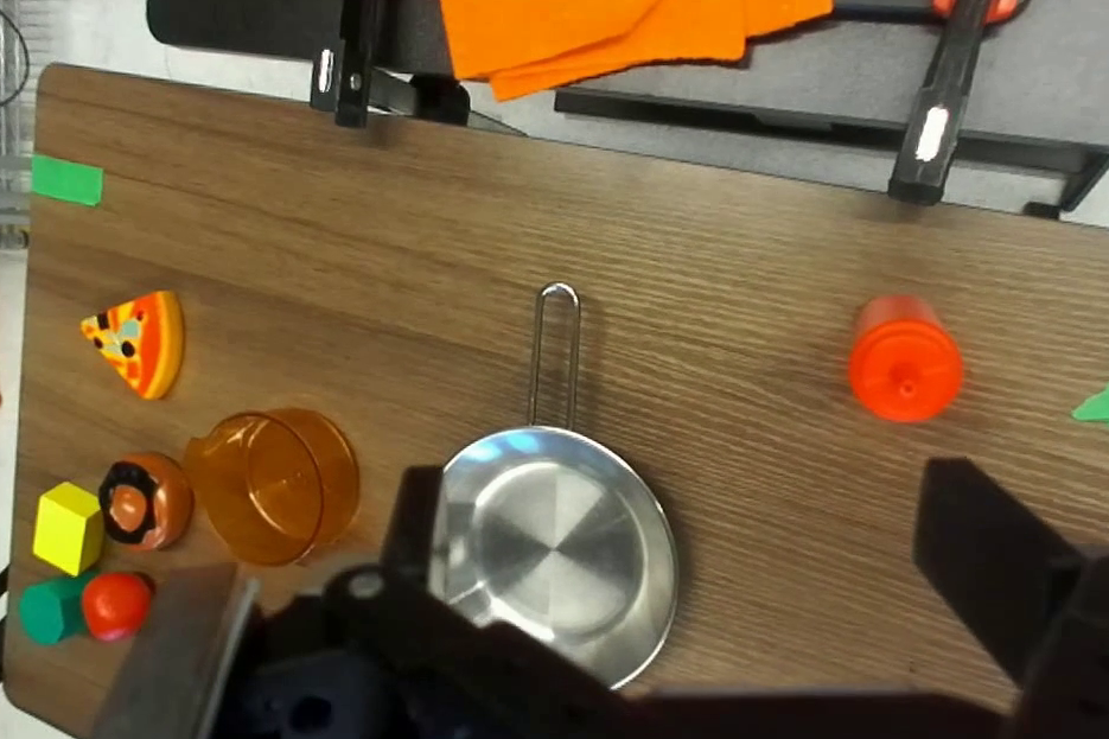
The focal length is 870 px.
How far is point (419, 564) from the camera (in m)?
0.124
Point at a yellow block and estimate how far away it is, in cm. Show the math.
Location: (69, 521)
Opposite edges: (63, 571), (75, 485)
Size in the image = √((75 - 63)² + (571 - 485)²) = 87 px
Physical size ≈ 5.4 cm
Distance from the camera = focal length · physical size / size in the image = 870 · 5.4 / 87 = 54.0 cm
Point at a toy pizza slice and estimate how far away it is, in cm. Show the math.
Location: (132, 331)
Opposite edges: (124, 303), (161, 395)
Size in the image = √((161 - 124)² + (395 - 303)²) = 99 px
Physical size ≈ 5.8 cm
Distance from the camera = focal length · physical size / size in the image = 870 · 5.8 / 99 = 51.0 cm
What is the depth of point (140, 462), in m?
0.521
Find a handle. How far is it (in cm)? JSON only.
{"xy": [554, 290], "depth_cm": 40.7}
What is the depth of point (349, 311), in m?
0.473
